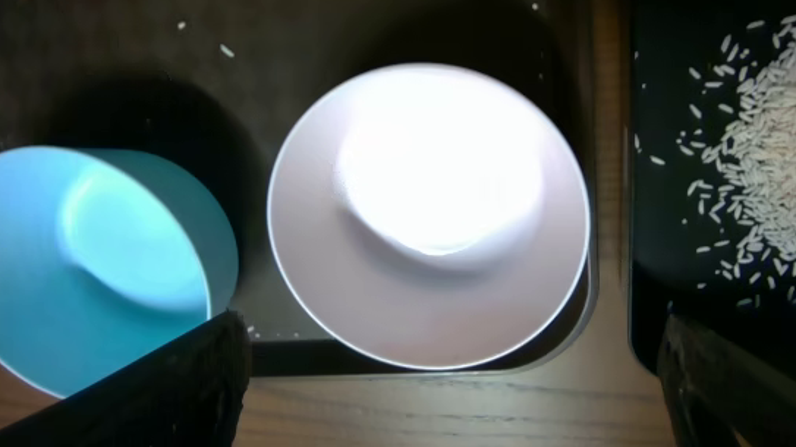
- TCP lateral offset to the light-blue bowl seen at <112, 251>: Left: 17.4 cm.
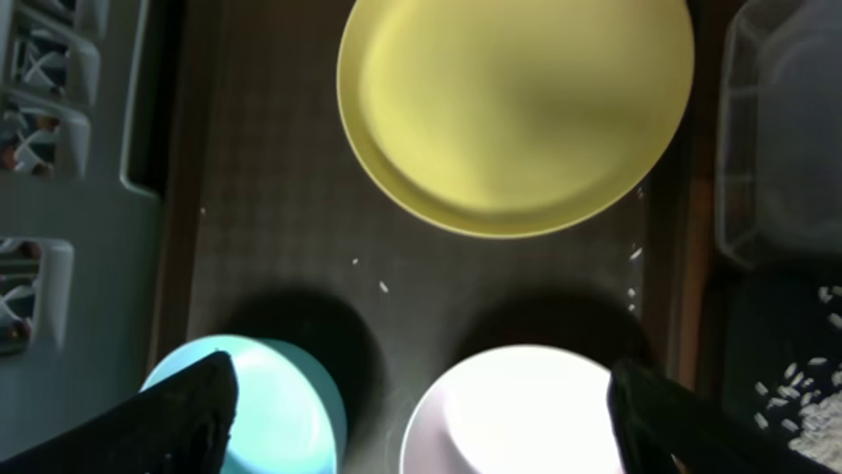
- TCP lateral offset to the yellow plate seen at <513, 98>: Right: 5.3 cm.
